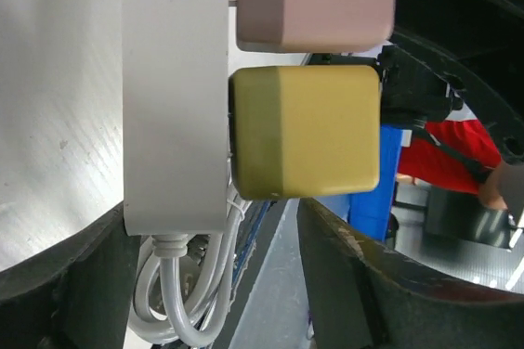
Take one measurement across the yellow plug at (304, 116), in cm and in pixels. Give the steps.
Actual size ≈ 3.8 cm
Edges: (304, 67), (306, 196)
Apparent size = √((306 - 304)² + (196 - 67)²) = 129 px
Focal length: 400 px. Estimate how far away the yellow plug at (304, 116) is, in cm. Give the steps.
Distance from the camera = focal length × actual size / apparent size = 400 × 3.8 / 129 = 11.8 cm
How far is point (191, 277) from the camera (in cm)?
22.9
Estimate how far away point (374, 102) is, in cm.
12.1
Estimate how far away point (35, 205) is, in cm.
15.3
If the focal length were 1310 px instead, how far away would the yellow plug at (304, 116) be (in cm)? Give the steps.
Distance from the camera = focal length × actual size / apparent size = 1310 × 3.8 / 129 = 38.6 cm
